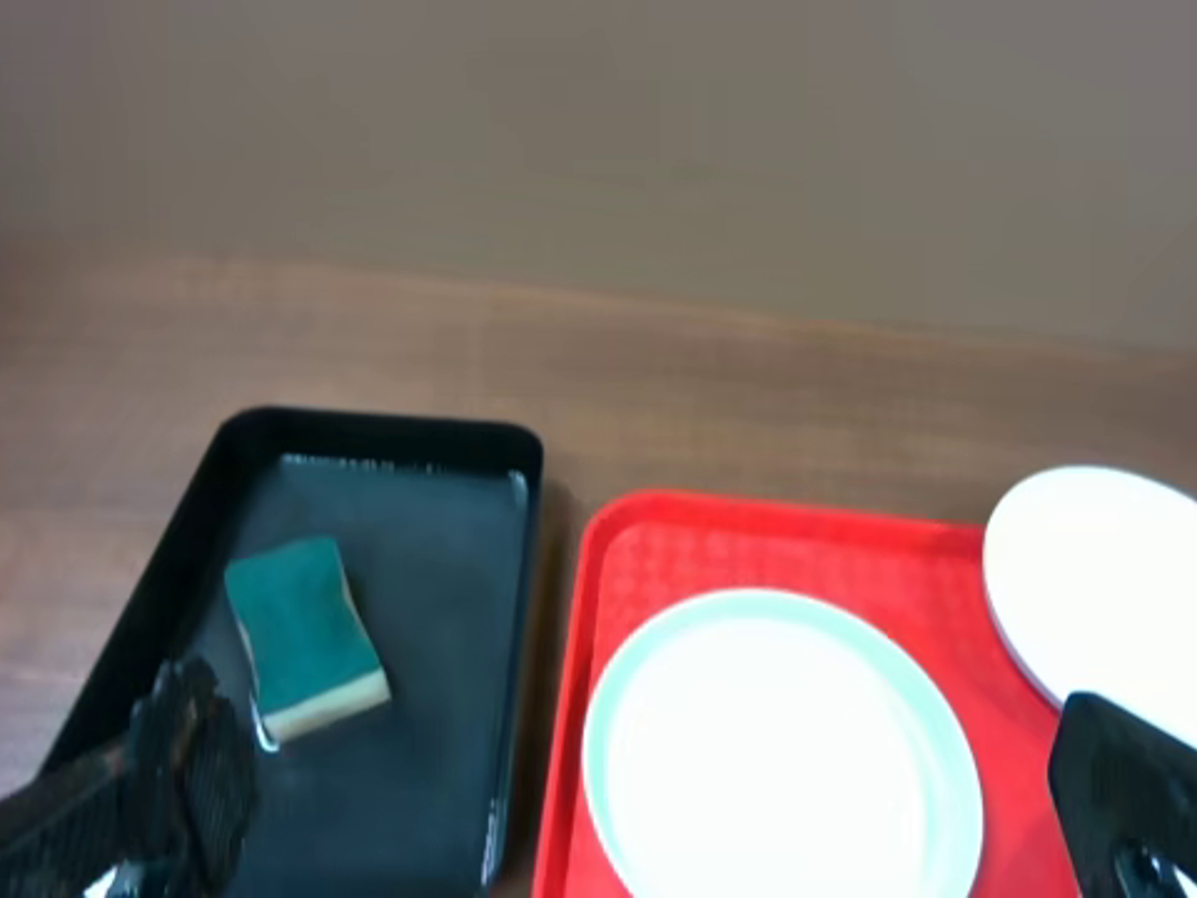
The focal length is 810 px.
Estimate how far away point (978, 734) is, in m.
0.41
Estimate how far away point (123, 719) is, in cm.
36.3
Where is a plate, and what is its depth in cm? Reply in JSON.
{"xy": [784, 784], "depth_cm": 38.2}
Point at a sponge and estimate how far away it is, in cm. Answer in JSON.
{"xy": [312, 657], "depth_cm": 37.1}
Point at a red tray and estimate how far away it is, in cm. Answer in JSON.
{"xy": [674, 545], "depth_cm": 47.7}
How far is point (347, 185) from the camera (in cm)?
59.3
